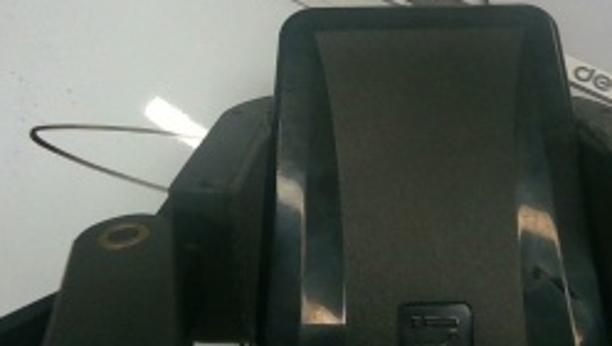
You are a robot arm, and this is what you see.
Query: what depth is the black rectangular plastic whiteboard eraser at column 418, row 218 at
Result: 7.5 centimeters.
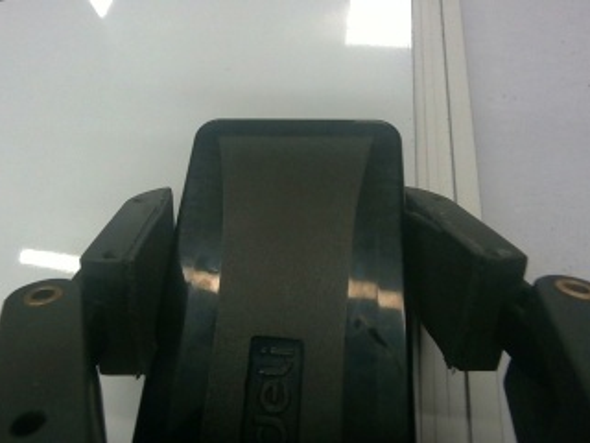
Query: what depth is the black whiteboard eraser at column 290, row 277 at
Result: 7.6 centimeters.
